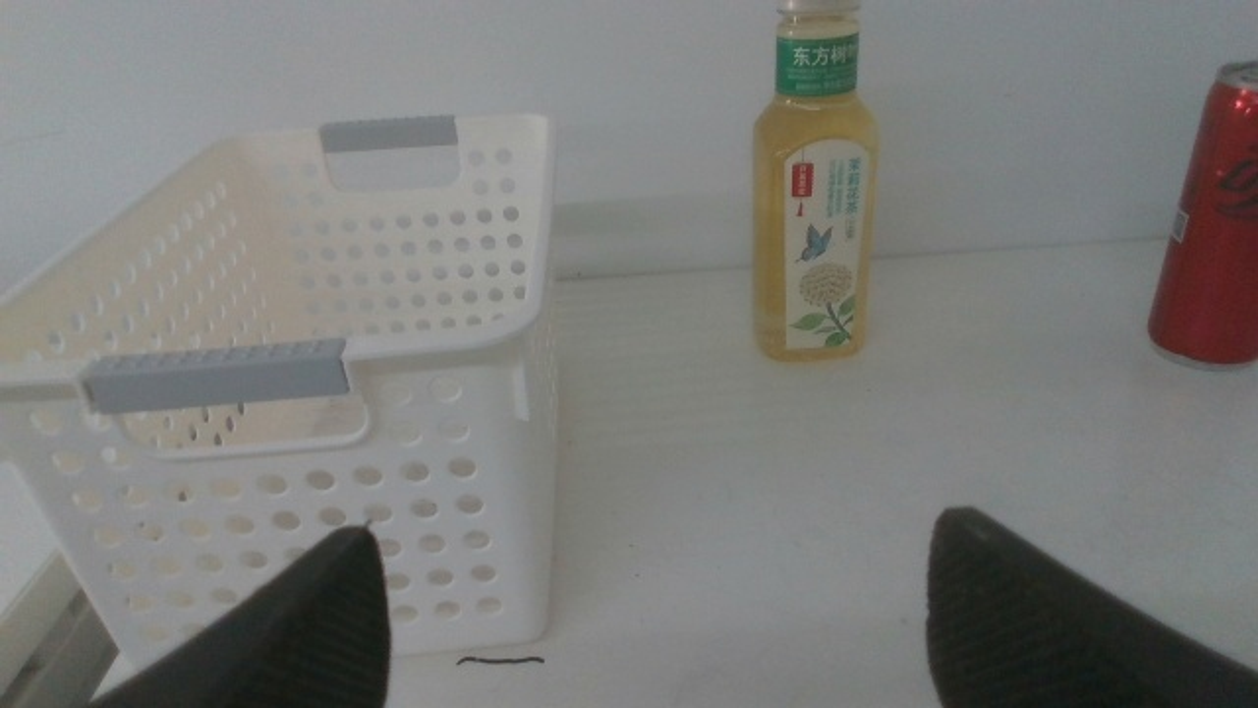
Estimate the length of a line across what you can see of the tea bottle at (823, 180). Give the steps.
Actual span ≈ 6.3 cm
Edges: (753, 180), (875, 180)
Span in pixels = 875 - 753 = 122 px
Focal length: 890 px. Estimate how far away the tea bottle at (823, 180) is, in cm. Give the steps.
Depth = focal length × actual span / span in pixels = 890 × 6.3 / 122 = 46.0 cm
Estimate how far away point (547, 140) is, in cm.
43.1
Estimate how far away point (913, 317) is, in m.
0.578
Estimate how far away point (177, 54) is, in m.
0.555
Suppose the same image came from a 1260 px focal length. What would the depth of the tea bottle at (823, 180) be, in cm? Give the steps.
Depth = focal length × actual span / span in pixels = 1260 × 6.3 / 122 = 65.1 cm
